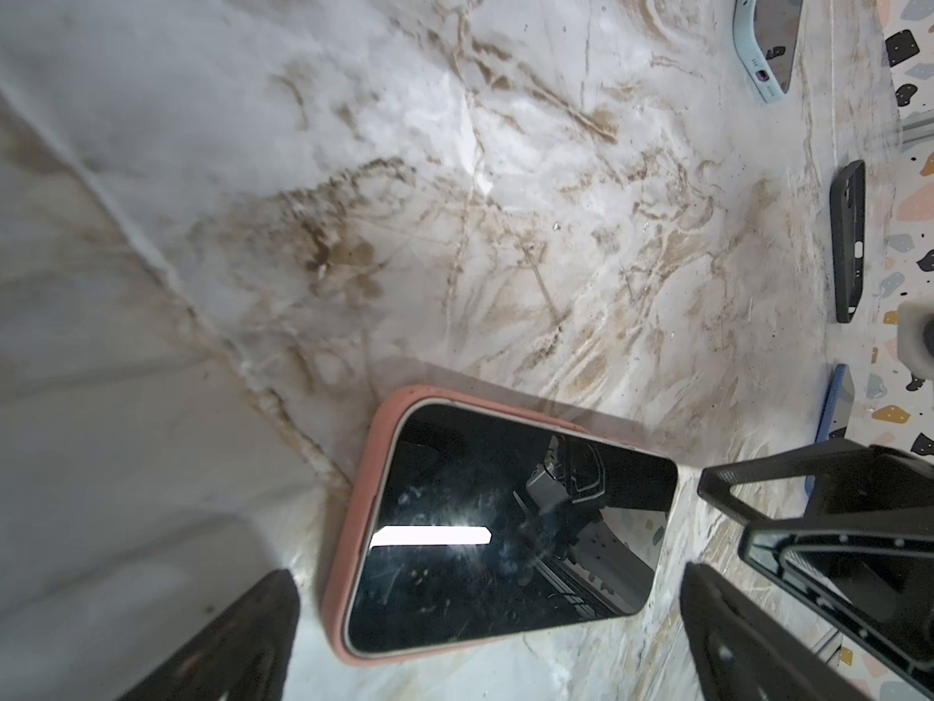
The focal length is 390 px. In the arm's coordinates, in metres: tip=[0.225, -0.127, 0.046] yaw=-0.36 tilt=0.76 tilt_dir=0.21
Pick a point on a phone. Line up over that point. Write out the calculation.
Phone: at (504, 527)
Spot straight below the gripper: (426, 546)
Error right in the image ≈ 0.029 m
Error up in the image ≈ -0.002 m
Image right, in the arm's axes = (cos(yaw), sin(yaw)) = (cos(-0.36), sin(-0.36)) = (0.936, -0.352)
Image up, in the arm's axes = (-sin(yaw), cos(yaw)) = (0.352, 0.936)
Move = error right × image right + error up × image up = 0.029 × (0.936, -0.352) + (-0.002) × (0.352, 0.936) = (0.026, -0.012) m
New position = tip + move = (0.225, -0.127) + (0.026, -0.012) = (0.251, -0.139) m
Distance to move = √(0.026² + (-0.012)²) = 0.029 m
Lined up already (within 0.02 m)? 0.029 ≥ 0.02, so no
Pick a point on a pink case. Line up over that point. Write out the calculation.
Pink case: at (391, 412)
Spot straight below the gripper: (426, 546)
Error right in the image ≈ -0.009 m
Error up in the image ≈ 0.038 m
Image right, in the arm's axes = (cos(yaw), sin(yaw)) = (cos(-0.36), sin(-0.36)) = (0.936, -0.352)
Image up, in the arm's axes = (-sin(yaw), cos(yaw)) = (0.352, 0.936)
Move = error right × image right + error up × image up = -0.009 × (0.936, -0.352) + 0.038 × (0.352, 0.936) = (0.005, 0.039) m
New position = tip + move = (0.225, -0.127) + (0.005, 0.039) = (0.230, -0.088) m
Distance to move = √(0.005² + 0.039²) = 0.039 m
Lined up already (within 0.02 m)? 0.039 ≥ 0.02, so no
